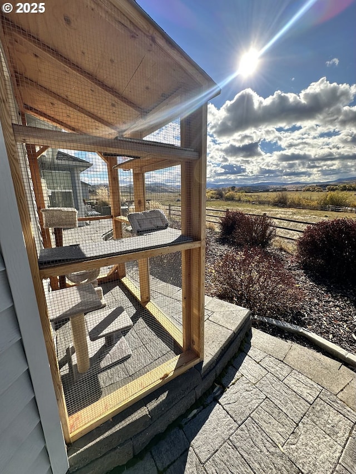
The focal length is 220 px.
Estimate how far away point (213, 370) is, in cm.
190.8
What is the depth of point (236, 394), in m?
1.79
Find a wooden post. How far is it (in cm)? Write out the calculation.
Position in the image: (194, 230)
Endpoints: (194, 350), (196, 110)
Size in pixels = sqrt((196 - 194)**2 + (350 - 110)**2) = 240 px
Physical size ~ 186.0 cm
Depth = focal length * physical size / size in pixels = 220 * 186.0 / 240 = 170.5 cm
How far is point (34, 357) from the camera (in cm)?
111.9
